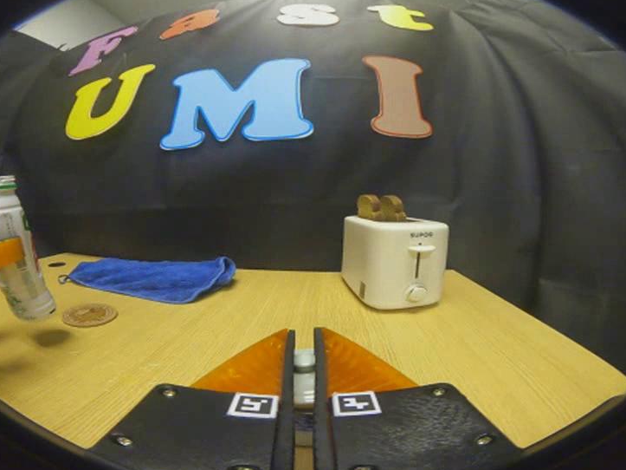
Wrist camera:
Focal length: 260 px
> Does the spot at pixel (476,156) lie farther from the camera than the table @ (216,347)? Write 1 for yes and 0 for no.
1
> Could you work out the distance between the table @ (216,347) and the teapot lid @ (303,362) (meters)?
0.19 metres.
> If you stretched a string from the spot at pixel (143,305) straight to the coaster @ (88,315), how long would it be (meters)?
0.10 metres.
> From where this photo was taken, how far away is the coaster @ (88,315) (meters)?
0.25 metres.
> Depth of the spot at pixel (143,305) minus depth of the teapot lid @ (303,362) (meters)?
0.22 metres.
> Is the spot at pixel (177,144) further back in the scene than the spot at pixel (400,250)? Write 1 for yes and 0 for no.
1
